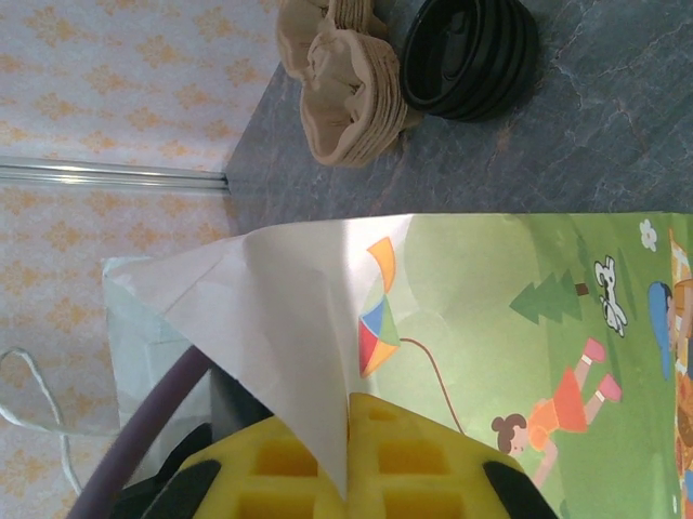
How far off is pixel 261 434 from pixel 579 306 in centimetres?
15.2

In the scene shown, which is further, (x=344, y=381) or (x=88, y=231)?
(x=88, y=231)

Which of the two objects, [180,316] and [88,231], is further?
[88,231]

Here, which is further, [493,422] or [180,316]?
[493,422]

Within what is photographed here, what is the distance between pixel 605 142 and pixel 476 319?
197 mm

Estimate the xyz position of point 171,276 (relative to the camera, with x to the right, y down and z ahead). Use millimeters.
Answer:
(-35, 4, 83)

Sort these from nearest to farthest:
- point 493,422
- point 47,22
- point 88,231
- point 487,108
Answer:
point 493,422, point 487,108, point 47,22, point 88,231

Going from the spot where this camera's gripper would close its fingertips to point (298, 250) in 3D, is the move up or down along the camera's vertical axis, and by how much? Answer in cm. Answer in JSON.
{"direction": "up", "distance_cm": 3.6}

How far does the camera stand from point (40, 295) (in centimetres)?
66.3

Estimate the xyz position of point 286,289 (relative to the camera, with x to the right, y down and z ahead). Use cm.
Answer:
(-1.3, 0.7, 8.4)

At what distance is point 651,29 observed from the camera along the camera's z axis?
245 millimetres

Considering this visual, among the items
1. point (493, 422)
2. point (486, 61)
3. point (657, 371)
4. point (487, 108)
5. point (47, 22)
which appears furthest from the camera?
point (47, 22)

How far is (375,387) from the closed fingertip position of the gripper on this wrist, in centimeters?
2.4

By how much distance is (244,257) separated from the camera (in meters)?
0.081

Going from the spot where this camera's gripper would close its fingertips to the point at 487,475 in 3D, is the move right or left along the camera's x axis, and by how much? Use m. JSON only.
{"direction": "right", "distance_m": 0.019}

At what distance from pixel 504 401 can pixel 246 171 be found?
0.688 m

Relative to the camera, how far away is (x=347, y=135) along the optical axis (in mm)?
367

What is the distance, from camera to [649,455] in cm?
19.1

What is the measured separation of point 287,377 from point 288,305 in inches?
0.58

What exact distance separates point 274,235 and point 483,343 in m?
0.089

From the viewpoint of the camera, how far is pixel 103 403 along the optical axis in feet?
2.119

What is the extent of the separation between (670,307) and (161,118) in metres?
0.746

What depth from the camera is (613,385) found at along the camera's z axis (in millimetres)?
184

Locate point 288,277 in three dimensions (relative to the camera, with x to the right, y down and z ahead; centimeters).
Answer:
(-1.3, 0.4, 8.6)

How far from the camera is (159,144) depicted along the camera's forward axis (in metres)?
0.774

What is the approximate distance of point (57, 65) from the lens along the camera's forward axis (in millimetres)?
577

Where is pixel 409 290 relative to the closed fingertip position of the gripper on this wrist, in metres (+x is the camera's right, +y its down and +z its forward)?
(0.017, -0.025, 0.033)
